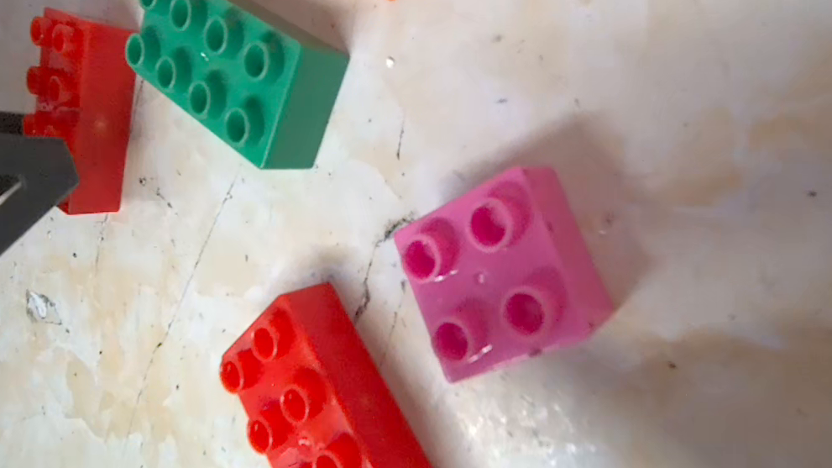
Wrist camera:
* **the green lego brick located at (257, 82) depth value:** 13.9 centimetres.
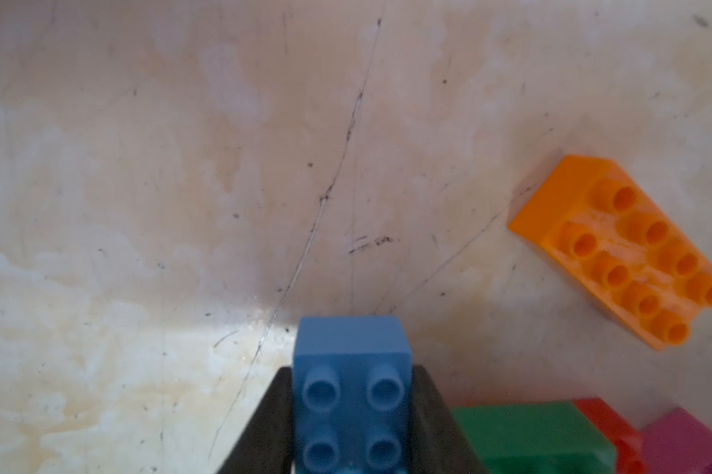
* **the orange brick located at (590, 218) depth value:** 9.7 centimetres.
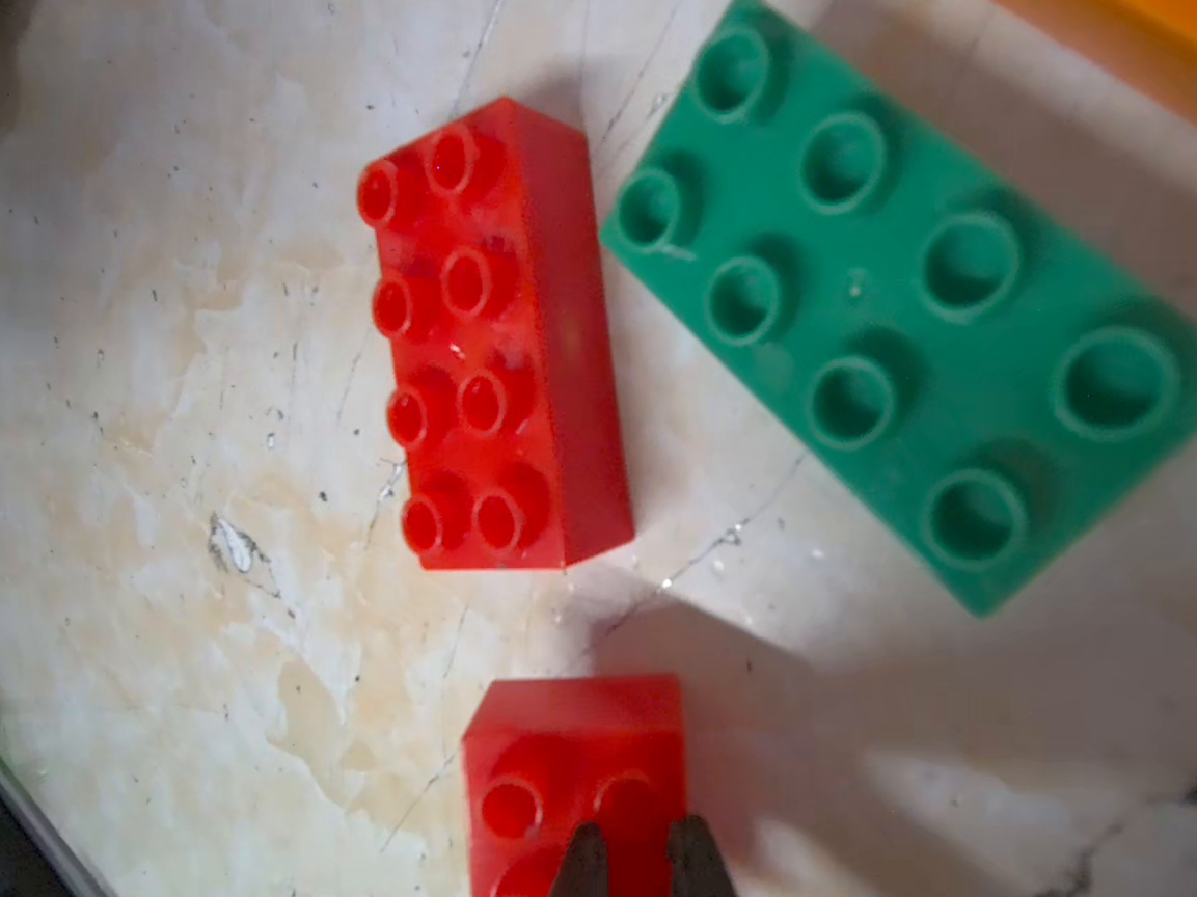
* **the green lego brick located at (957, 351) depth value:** 7.2 centimetres.
